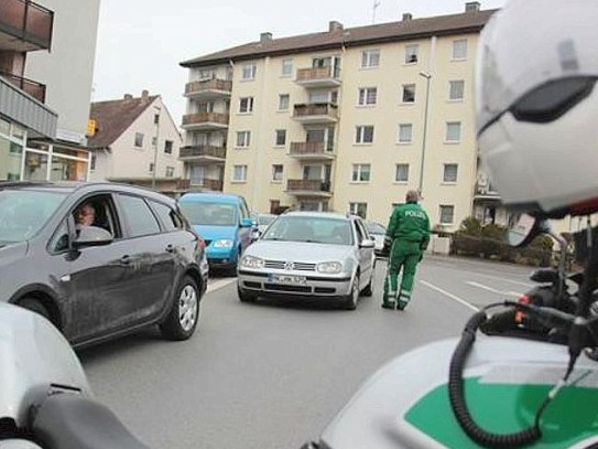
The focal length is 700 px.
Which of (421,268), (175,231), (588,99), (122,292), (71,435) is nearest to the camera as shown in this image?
(588,99)

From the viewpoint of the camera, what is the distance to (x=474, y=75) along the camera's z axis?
134cm

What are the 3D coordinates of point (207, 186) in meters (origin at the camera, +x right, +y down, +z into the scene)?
(-8.80, -3.59, 66.83)

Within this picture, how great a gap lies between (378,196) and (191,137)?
23543mm

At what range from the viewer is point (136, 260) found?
21.5 feet

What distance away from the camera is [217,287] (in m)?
13.4

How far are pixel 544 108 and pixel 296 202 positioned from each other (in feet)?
195

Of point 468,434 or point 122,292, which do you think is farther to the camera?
point 122,292

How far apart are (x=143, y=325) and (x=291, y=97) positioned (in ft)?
185

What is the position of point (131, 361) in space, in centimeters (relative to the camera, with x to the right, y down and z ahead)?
(-158, 129, 645)

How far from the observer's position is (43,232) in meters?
5.49

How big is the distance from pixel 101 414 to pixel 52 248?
3944 mm

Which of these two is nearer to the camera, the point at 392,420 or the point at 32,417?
the point at 392,420

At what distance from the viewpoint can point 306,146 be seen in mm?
58800

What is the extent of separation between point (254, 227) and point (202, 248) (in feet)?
32.3

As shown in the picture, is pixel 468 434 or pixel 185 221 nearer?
pixel 468 434

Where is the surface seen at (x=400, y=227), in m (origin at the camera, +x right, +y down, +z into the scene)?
(1.60, 0.06, 11.25)

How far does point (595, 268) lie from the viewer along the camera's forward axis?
4.15ft

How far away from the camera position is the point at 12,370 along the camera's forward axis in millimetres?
1742

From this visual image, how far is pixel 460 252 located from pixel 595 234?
4175 cm

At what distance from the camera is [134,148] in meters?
66.6

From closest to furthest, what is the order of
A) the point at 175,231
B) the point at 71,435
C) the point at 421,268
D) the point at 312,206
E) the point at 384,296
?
the point at 71,435
the point at 175,231
the point at 384,296
the point at 421,268
the point at 312,206

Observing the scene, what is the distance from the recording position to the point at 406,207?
1123 centimetres
